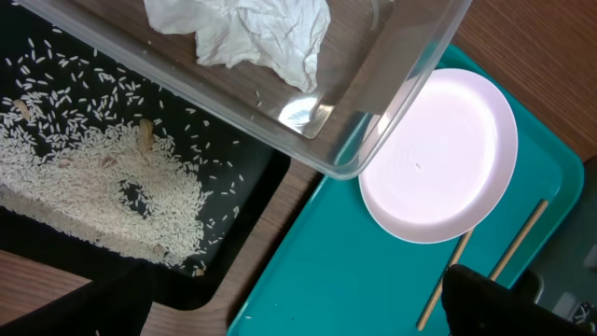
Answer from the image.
Question: By how much should the gripper move forward to bring its tips level with the white napkin @ (x=266, y=32)? (Unit: cm)
Answer: 21.7 centimeters

Question: The white napkin @ (x=266, y=32), left or right of the fingertips, and how much? (Unit: cm)
Answer: 2.8 centimeters to the left

